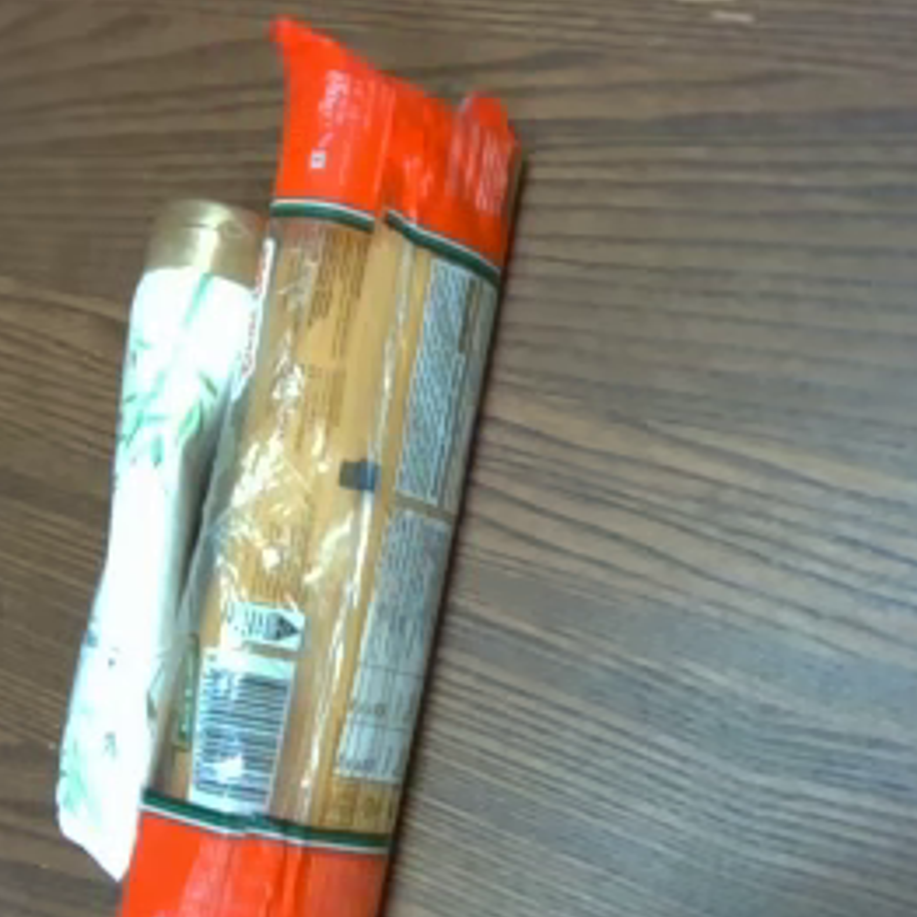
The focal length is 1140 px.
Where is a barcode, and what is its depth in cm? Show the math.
Position in the image: (239, 680)
Opposite edges: (223, 811), (251, 656)
Size in the image = √((251 - 223)² + (811 - 656)²) = 158 px
Physical size ≈ 4.4 cm
Distance from the camera = focal length · physical size / size in the image = 1140 · 4.4 / 158 = 31.7 cm
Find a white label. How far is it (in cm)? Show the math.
Position in the image: (404, 607)
Opposite edges: (367, 777), (425, 514)
Size in the image = √((425 - 367)² + (777 - 514)²) = 269 px
Physical size ≈ 8.1 cm
Distance from the camera = focal length · physical size / size in the image = 1140 · 8.1 / 269 = 34.3 cm
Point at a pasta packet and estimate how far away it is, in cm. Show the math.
Position in the image: (327, 540)
Opposite edges: (203, 528), (441, 572)
Size in the image = √((441 - 203)² + (572 - 528)²) = 242 px
Physical size ≈ 7.3 cm
Distance from the camera = focal length · physical size / size in the image = 1140 · 7.3 / 242 = 34.4 cm
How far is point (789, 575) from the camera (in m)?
0.329
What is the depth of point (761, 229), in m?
0.351
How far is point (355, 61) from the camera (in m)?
0.346
